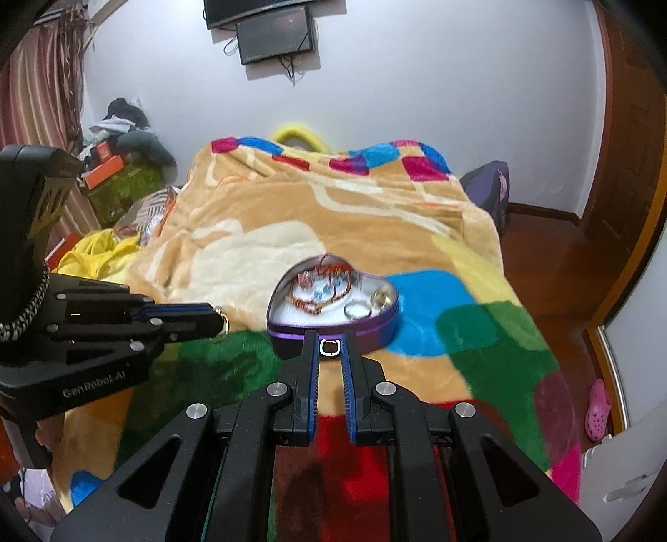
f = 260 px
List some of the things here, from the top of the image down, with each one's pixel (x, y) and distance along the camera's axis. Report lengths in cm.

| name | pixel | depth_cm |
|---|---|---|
| dark backpack | [487, 186] | 106.8 |
| colorful blanket | [249, 210] | 35.7 |
| red beaded bracelet | [305, 279] | 22.9 |
| heart-shaped box | [324, 294] | 21.7 |

